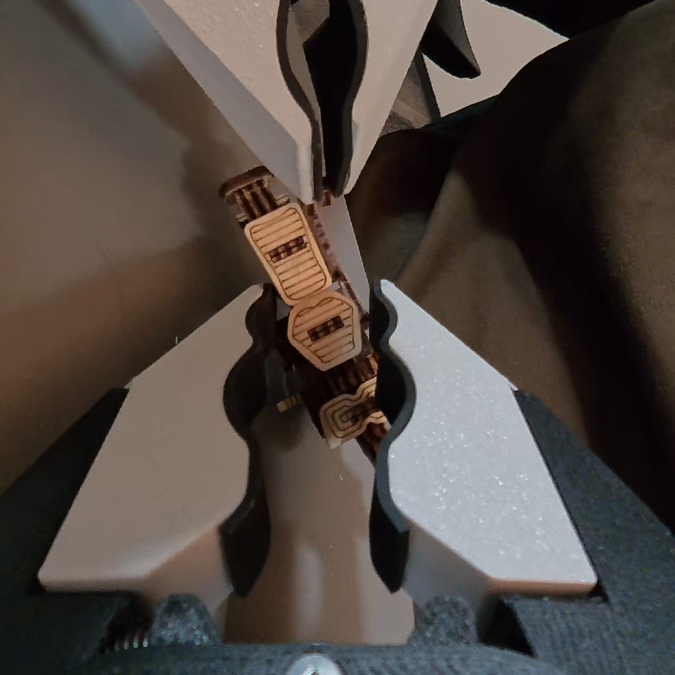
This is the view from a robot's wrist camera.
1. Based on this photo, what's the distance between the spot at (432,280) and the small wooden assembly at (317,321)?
Best guess: 15.8 centimeters.
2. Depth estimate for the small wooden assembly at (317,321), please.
13.1 centimeters.
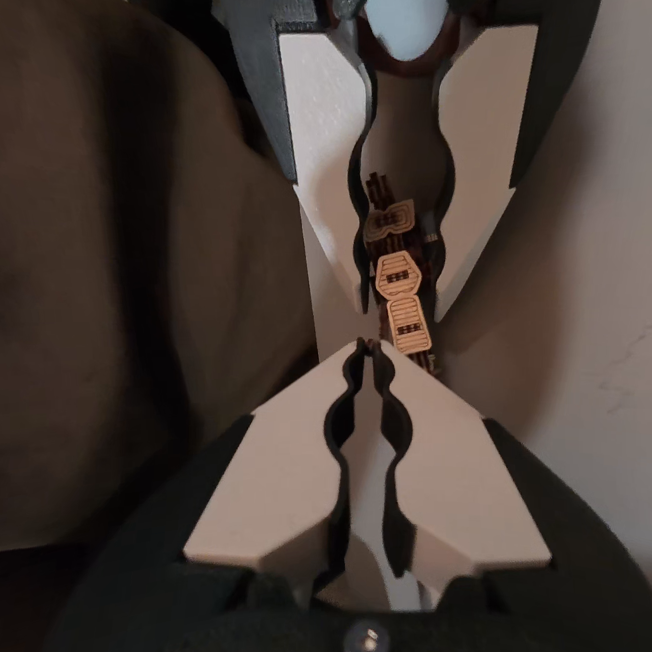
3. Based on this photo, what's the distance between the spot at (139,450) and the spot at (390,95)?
Best guess: 26.0 centimeters.
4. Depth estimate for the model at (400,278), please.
16.3 centimeters.
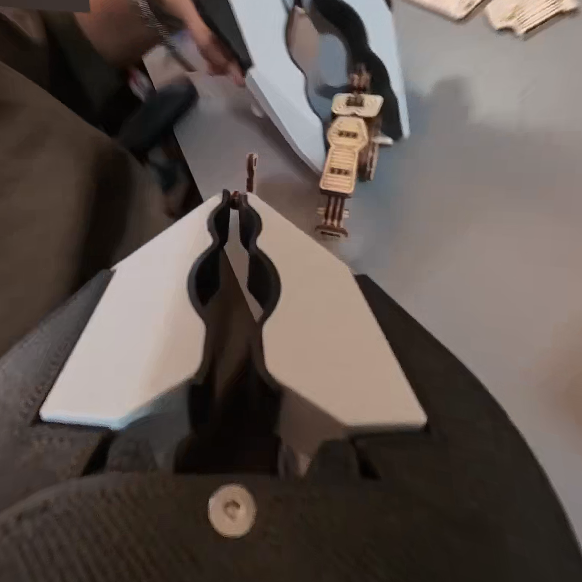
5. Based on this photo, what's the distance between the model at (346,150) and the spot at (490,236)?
Best guess: 7.1 centimeters.
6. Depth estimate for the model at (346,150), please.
19.0 centimeters.
